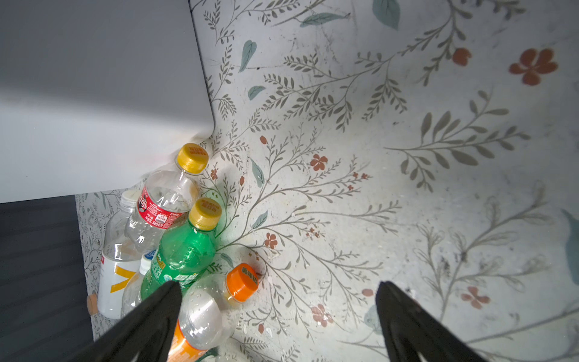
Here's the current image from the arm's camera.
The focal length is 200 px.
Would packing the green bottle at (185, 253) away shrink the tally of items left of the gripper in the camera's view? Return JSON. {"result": "yes"}
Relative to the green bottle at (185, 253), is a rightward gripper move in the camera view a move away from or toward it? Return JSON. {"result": "away from"}
